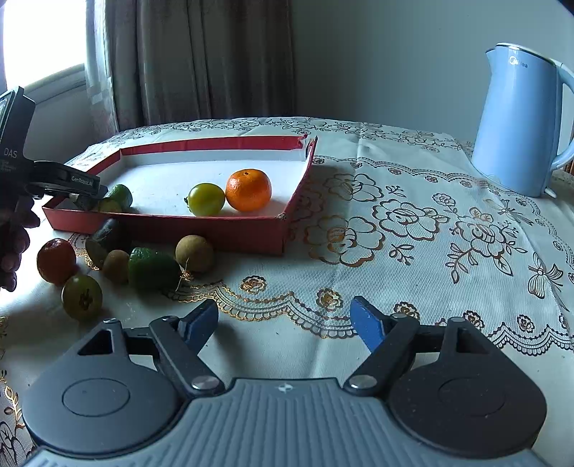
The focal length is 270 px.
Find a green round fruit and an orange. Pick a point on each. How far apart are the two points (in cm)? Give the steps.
Green round fruit: pixel (80, 292), depth ≈ 14.2 cm
Orange: pixel (248, 190), depth ≈ 23.5 cm
Difference in the image plane ≈ 13.3 cm
Depth difference = 23.5 - 14.2 = 9.3 cm
Distance = √(difference in the image plane² + depth difference²) = √(13.3² + 9.3²) = 16.2 cm
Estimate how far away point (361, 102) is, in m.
0.999
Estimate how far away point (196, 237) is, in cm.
18.9
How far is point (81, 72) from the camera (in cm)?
59.9
